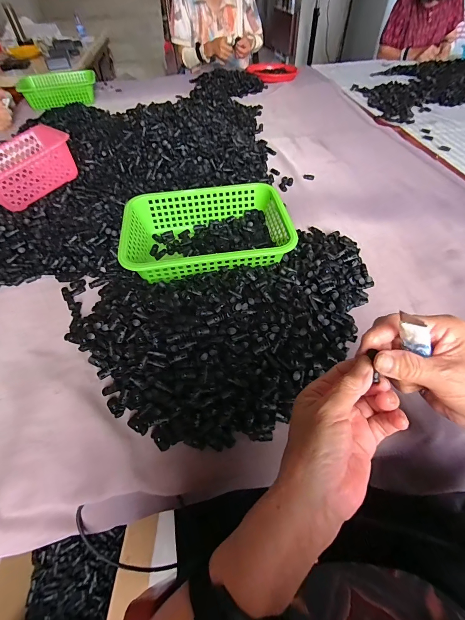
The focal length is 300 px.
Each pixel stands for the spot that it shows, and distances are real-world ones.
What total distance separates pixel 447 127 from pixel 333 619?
1346 mm

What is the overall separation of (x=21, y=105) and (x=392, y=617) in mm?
1779

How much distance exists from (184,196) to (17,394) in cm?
45.1

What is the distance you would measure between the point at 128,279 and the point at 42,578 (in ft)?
2.223

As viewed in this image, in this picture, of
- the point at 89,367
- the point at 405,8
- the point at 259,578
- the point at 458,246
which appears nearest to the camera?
the point at 259,578

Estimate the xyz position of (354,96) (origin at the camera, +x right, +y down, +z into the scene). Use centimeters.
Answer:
(54.6, -95.5, 133.4)

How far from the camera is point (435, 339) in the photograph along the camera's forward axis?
23.7cm

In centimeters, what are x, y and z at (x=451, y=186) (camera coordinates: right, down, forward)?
(56.1, -31.5, 76.6)

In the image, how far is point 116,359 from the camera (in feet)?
1.405

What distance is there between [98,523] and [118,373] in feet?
0.665

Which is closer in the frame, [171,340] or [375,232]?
[171,340]

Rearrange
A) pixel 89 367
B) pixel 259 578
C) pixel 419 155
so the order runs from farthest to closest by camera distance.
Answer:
pixel 419 155 → pixel 89 367 → pixel 259 578

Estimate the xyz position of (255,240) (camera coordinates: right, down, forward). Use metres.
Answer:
(0.045, -0.133, 0.572)

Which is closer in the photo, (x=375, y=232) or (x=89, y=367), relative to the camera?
(x=89, y=367)

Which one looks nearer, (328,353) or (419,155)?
(328,353)

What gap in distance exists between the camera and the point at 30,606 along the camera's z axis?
2.081ft

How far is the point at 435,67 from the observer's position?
153.8 cm

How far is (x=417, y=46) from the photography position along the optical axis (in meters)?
1.960

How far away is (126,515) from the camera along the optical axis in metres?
0.415

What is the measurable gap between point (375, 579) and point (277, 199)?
568 millimetres

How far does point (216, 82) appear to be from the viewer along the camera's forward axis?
1.382 m

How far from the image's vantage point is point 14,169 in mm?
595

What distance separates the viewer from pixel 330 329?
450mm
